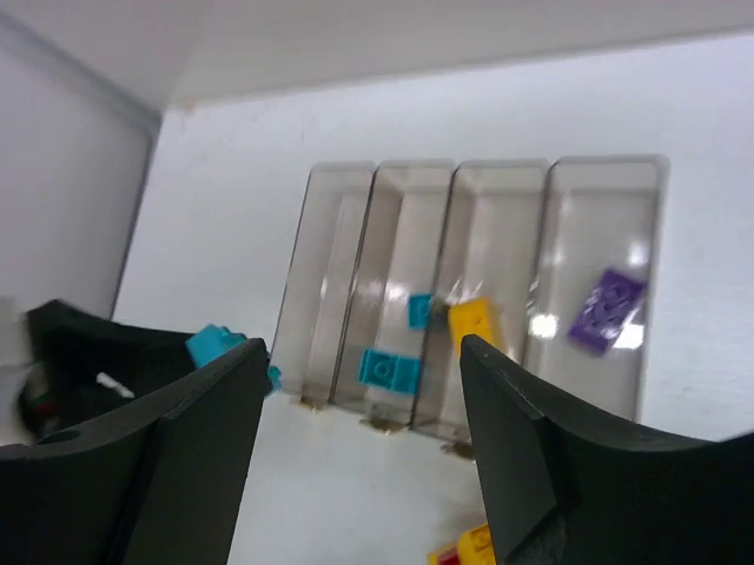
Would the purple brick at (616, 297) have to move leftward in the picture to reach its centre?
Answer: yes
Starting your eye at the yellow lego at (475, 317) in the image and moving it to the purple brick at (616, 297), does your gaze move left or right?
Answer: right
